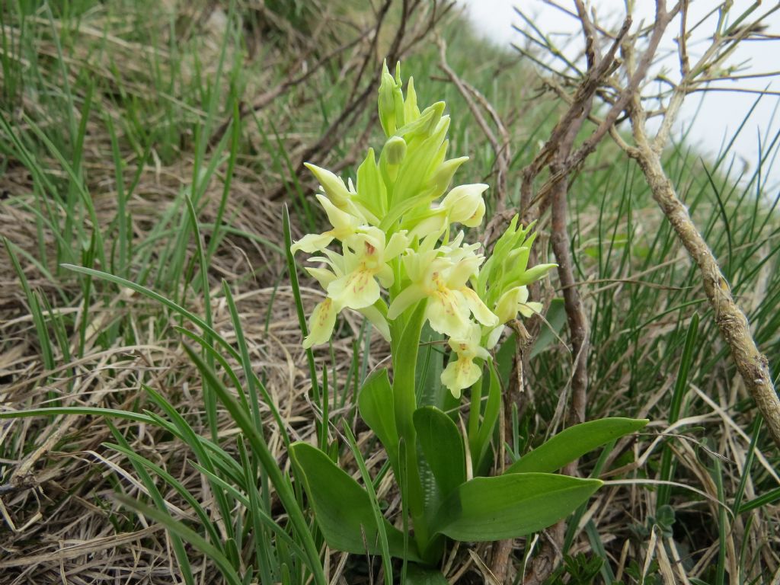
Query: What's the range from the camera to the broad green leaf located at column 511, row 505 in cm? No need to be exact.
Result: 22
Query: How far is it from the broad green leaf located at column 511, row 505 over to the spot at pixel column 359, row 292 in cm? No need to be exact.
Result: 8
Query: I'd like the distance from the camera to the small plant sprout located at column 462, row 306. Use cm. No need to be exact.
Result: 23
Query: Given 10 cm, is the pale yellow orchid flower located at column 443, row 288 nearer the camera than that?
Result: Nope.
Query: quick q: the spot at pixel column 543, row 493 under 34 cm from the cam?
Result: Yep.
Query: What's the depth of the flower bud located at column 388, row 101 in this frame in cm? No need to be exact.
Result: 23
